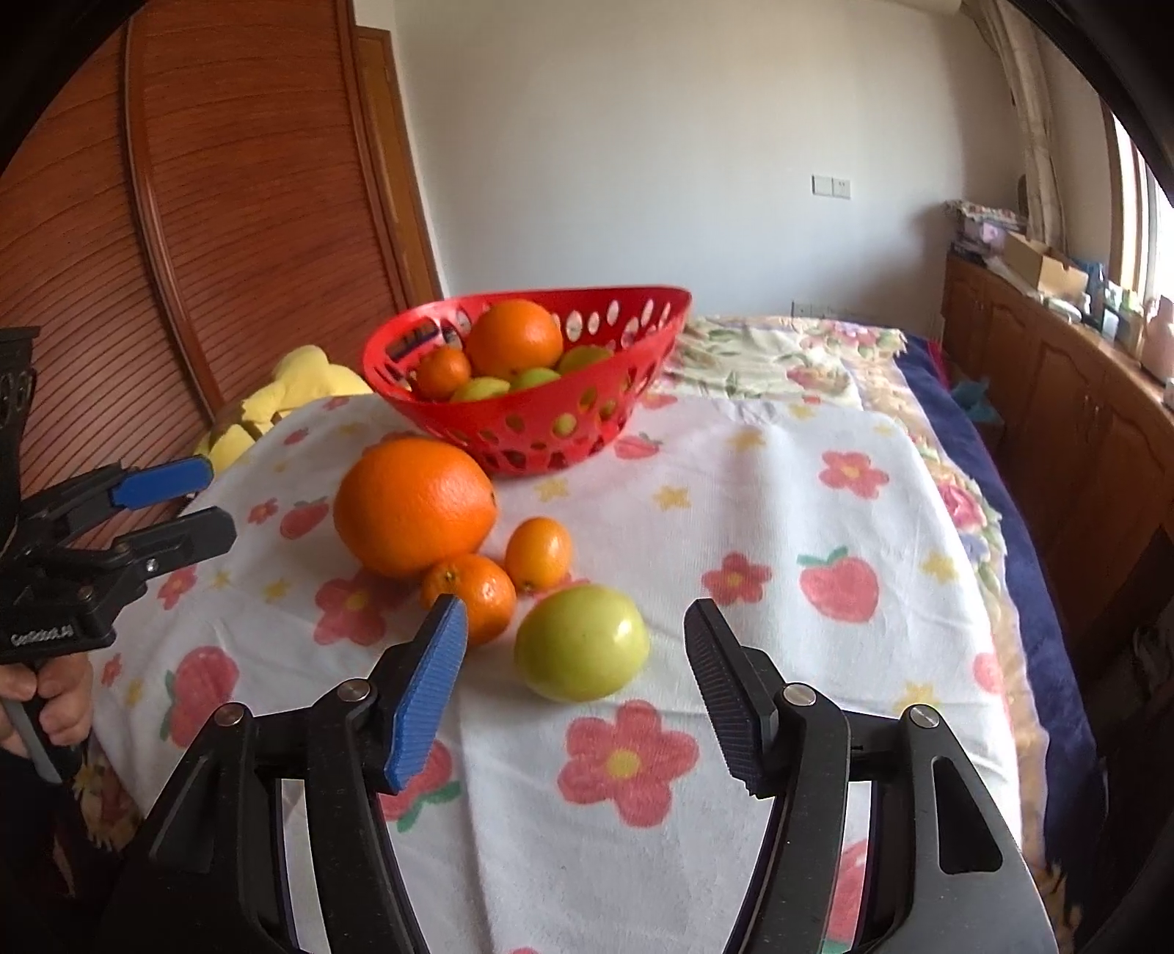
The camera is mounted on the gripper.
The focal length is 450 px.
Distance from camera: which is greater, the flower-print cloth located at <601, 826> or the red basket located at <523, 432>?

The red basket

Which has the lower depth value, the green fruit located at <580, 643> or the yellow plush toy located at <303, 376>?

The green fruit

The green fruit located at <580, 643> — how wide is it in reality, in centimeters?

5.2 centimeters

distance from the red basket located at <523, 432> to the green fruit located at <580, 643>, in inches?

5.2 inches

